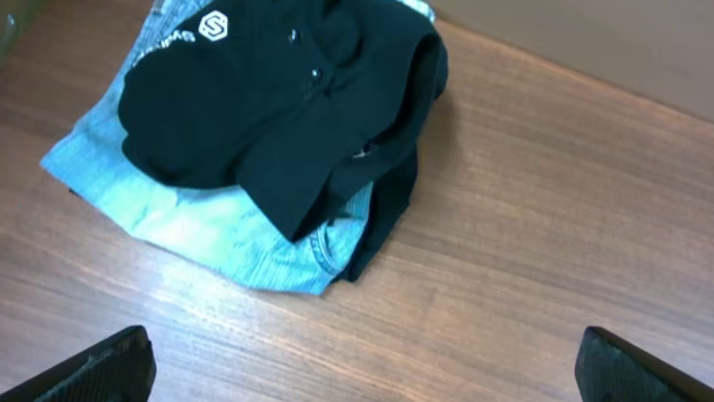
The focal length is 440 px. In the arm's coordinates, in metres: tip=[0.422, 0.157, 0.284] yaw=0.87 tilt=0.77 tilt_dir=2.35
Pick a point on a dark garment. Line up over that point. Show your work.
Dark garment: at (276, 104)
Going straight down, the gripper lands at: (336, 337)
Error right in the image ≈ -0.053 m
Error up in the image ≈ 0.171 m
Image right, in the arm's axes = (cos(yaw), sin(yaw)) = (cos(0.87), sin(0.87)) = (0.645, 0.764)
Image up, in the arm's axes = (-sin(yaw), cos(yaw)) = (-0.764, 0.645)
Move = error right × image right + error up × image up = -0.053 × (0.645, 0.764) + 0.171 × (-0.764, 0.645) = (-0.165, 0.070) m
New position = tip + move = (0.422, 0.157) + (-0.165, 0.070) = (0.257, 0.227) m
Distance to move = √((-0.165)² + 0.070²) = 0.179 m
Lined up before the move (within 0.02 m)? 0.179 ≥ 0.02, so no
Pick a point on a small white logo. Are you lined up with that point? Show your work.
Small white logo: at (212, 23)
Going straight down, the gripper lands at: (336, 337)
Error right in the image ≈ -0.109 m
Error up in the image ≈ 0.241 m
Image right, in the arm's axes = (cos(yaw), sin(yaw)) = (cos(0.87), sin(0.87)) = (0.645, 0.764)
Image up, in the arm's axes = (-sin(yaw), cos(yaw)) = (-0.764, 0.645)
Move = error right × image right + error up × image up = -0.109 × (0.645, 0.764) + 0.241 × (-0.764, 0.645) = (-0.254, 0.072) m
New position = tip + move = (0.422, 0.157) + (-0.254, 0.072) = (0.168, 0.229) m
Distance to move = √((-0.254)² + 0.072²) = 0.264 m
Lined up (within 0.02 m)? 0.264 ≥ 0.02, so no
